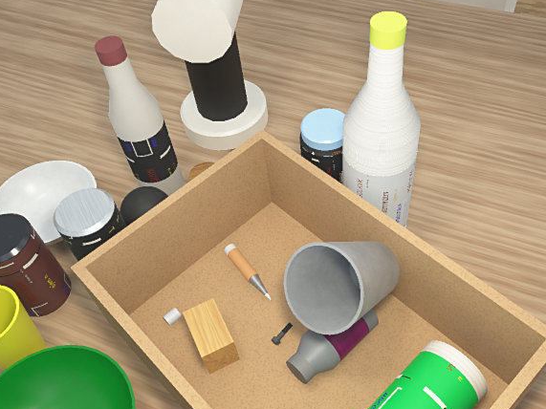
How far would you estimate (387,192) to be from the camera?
589 millimetres

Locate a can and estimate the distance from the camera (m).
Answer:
(23, 264), 0.607 m

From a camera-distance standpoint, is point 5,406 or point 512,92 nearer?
point 5,406

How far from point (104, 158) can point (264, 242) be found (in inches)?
11.33

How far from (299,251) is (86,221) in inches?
9.28

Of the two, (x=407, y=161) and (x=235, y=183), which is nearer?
(x=407, y=161)

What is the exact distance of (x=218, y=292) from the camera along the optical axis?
0.674m

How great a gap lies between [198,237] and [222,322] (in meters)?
0.121

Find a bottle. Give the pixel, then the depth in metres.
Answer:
(328, 348), 0.571 metres

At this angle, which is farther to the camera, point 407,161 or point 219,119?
point 219,119

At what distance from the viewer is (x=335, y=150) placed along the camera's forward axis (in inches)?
25.35

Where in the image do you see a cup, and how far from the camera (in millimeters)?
[336, 283], 591 millimeters

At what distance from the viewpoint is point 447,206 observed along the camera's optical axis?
72.2cm

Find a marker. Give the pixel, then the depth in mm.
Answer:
(245,268), 674 mm

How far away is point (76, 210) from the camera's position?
0.617 metres

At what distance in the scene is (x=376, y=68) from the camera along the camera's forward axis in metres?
0.498

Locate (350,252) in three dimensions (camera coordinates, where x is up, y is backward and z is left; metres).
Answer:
(-0.043, -0.507, -0.069)

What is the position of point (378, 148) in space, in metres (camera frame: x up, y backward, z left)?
(0.053, -0.540, -0.099)

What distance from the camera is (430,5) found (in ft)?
3.265

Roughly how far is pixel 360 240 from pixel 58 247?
1.274 feet

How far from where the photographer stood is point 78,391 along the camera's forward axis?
1.997ft
